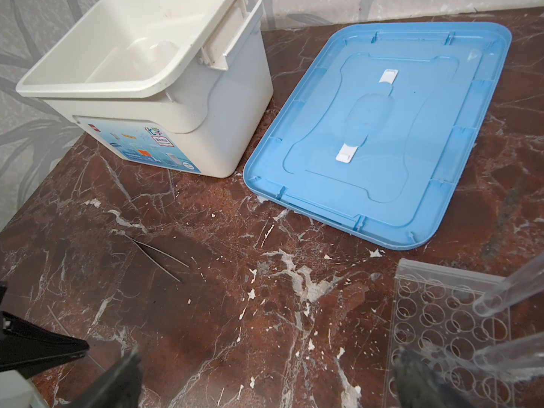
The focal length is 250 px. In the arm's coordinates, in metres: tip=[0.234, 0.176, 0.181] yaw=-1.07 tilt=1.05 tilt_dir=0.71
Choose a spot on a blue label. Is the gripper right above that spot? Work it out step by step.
Blue label: at (144, 147)
Going straight down, the gripper lands at: (326, 376)
Gap right in the image: about -0.227 m
Gap up in the image: about 0.284 m
Image right, in the arm's axes = (cos(yaw), sin(yaw)) = (cos(-1.07), sin(-1.07)) = (0.480, -0.877)
Image up, in the arm's axes = (-sin(yaw), cos(yaw)) = (0.877, 0.480)
Move = gap right * image right + gap up * image up = -0.227 * (0.480, -0.877) + 0.284 * (0.877, 0.480) = (0.140, 0.335) m
New position = tip + move = (0.234, 0.176) + (0.140, 0.335) = (0.374, 0.511) m
Distance to move = sqrt(0.140^2 + 0.335^2) = 0.363 m
Lined up (within 0.02 m)? 0.363 >= 0.02, so no
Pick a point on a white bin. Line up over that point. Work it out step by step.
White bin: at (187, 120)
Going straight down, the gripper lands at: (326, 376)
Gap right in the image: about -0.106 m
Gap up in the image: about 0.230 m
Image right, in the arm's axes = (cos(yaw), sin(yaw)) = (cos(-1.07), sin(-1.07)) = (0.480, -0.877)
Image up, in the arm's axes = (-sin(yaw), cos(yaw)) = (0.877, 0.480)
Move = gap right * image right + gap up * image up = -0.106 * (0.480, -0.877) + 0.230 * (0.877, 0.480) = (0.151, 0.203) m
New position = tip + move = (0.234, 0.176) + (0.151, 0.203) = (0.385, 0.379) m
Distance to move = sqrt(0.151^2 + 0.203^2) = 0.253 m
Lined up already (within 0.02 m)? 0.253 >= 0.02, so no
